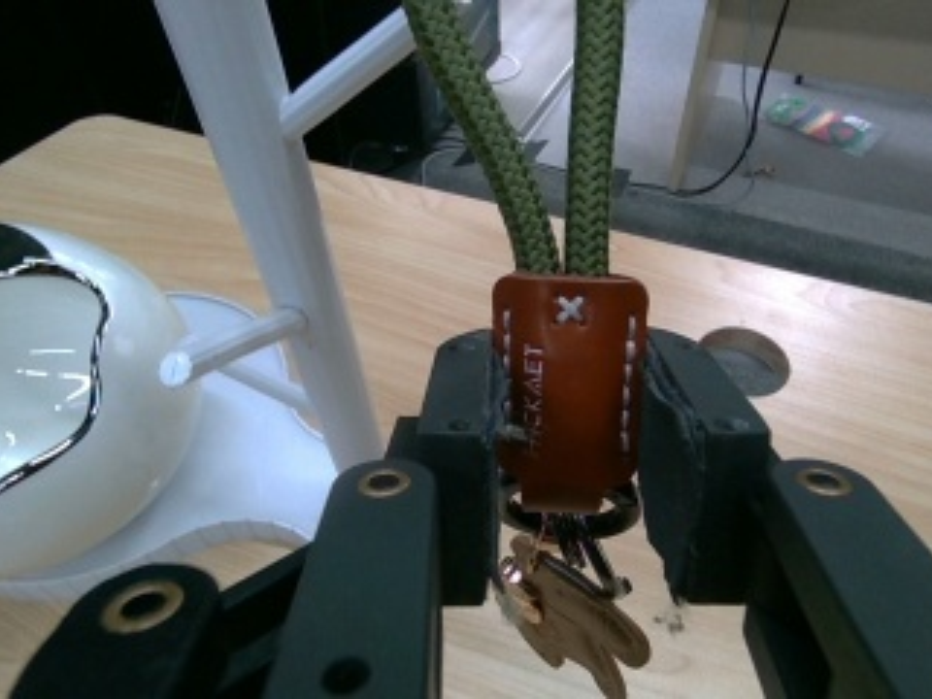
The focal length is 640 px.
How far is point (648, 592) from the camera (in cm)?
25.7
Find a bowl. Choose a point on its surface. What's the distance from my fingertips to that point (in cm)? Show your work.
Where the fingertips would meet: pixel (564, 385), depth ≈ 11.2 cm
Bowl: pixel (45, 429), depth ≈ 28.7 cm
Forward = object depth - fingertip depth = 28.7 - 11.2 = 17.5 cm
Right of the fingertips ≈ -22.3 cm
Down from the fingertips ≈ 3.0 cm
Total distance = √(forward² + right² + down²) = √(17.5² + (-22.3)² + 3.0²) = 28.5 cm
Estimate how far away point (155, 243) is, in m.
0.41
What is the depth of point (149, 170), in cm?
46.9
